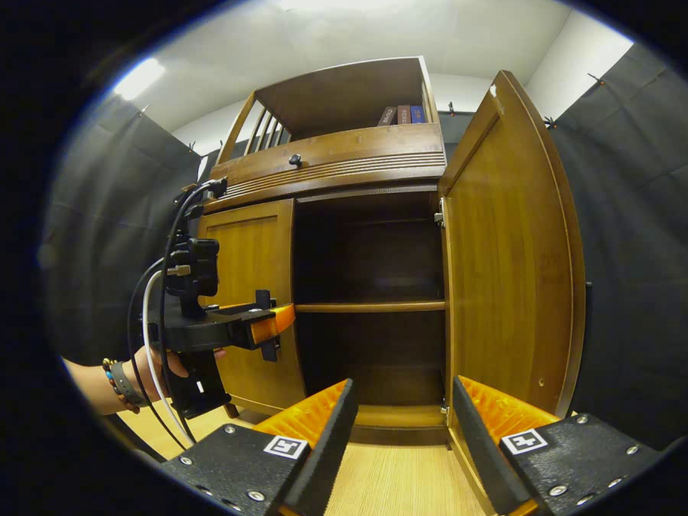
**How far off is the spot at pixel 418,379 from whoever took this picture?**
Roughly 61.1 centimetres.

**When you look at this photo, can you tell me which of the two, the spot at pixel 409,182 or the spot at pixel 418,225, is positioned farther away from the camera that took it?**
The spot at pixel 418,225.

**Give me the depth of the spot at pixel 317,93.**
Roughly 71.9 centimetres.

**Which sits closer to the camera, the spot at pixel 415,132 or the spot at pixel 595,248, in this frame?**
The spot at pixel 415,132.

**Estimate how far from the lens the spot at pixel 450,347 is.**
Roughly 33.6 centimetres.

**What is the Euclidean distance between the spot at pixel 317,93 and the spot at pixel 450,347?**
Roughly 97.9 centimetres.

